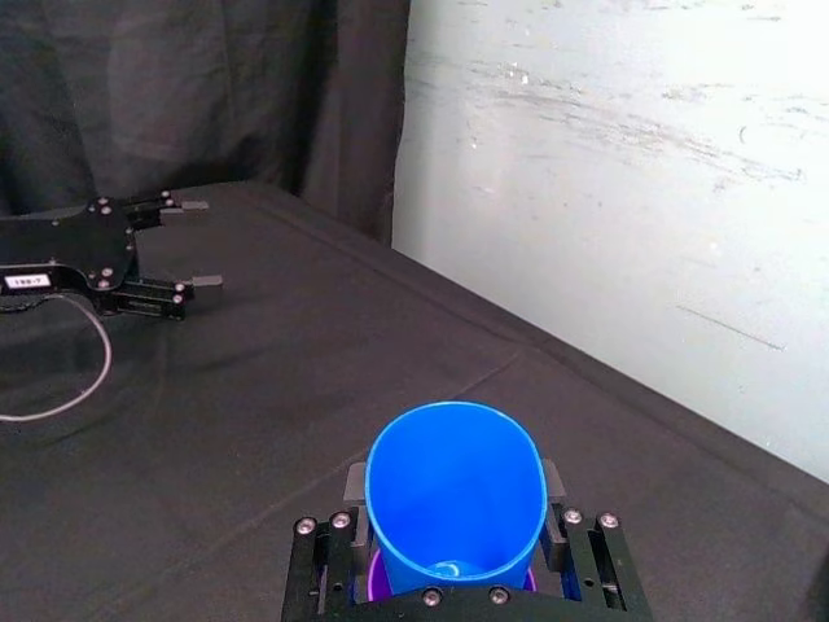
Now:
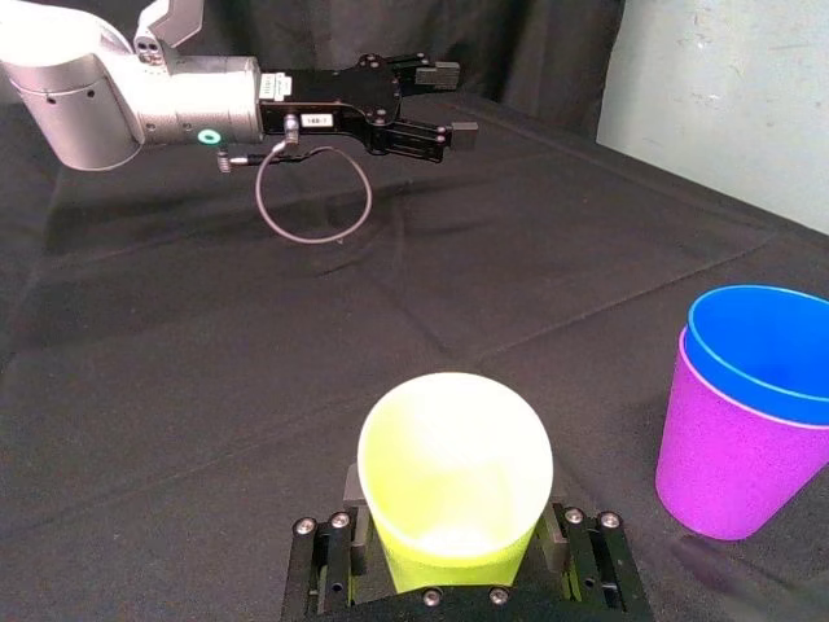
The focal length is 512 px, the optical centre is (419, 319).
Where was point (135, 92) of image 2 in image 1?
out of view
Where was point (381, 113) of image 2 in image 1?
[107, 273]
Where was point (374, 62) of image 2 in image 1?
[106, 207]
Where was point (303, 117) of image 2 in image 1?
[9, 279]
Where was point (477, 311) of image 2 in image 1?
[232, 474]
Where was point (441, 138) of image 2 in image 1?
[178, 298]
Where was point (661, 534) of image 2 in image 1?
out of view
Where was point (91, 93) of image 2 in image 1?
out of view
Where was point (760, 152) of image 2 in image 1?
[531, 241]
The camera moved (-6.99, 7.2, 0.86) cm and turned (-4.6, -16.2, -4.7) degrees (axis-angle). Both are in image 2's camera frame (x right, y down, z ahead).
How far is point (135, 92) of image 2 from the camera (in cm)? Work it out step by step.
In image 1: out of view, so can't triangulate
Depth by eye ≈ 32.0 cm
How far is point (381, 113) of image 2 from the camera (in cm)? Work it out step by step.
In image 1: (107, 273)
Lens distortion: small
Corrected for the turn = (107, 273) rotated by (4.6, 16.2, 4.7) degrees = (284, 221)
Disparity in y = 221 - 113 = 108 px
Pixels from centre = 221 - 319 = -98 px
Depth = (focal length × move down - pixels from centre × move ahead) / disparity = (512 × 7.2 - (-98) × 0.86) / 108 = (3686.4 - (-84.28)) / 108 = 3770.68 / 108 = 34.9 cm
